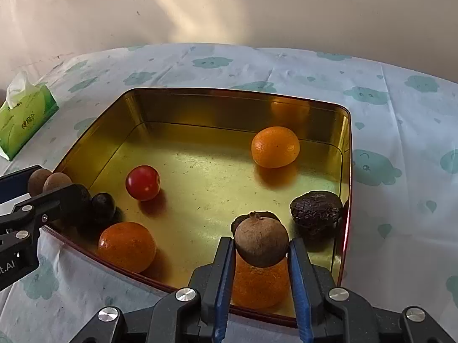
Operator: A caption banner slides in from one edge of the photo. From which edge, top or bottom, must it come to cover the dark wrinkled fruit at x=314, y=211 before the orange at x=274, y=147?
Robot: Bottom.
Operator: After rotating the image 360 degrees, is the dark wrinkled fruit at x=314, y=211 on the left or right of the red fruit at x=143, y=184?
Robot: Right.
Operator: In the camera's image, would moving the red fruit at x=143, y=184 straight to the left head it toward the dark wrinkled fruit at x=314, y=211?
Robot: No.
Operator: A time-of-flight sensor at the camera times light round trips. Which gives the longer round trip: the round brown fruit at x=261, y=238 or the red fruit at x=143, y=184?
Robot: The red fruit.
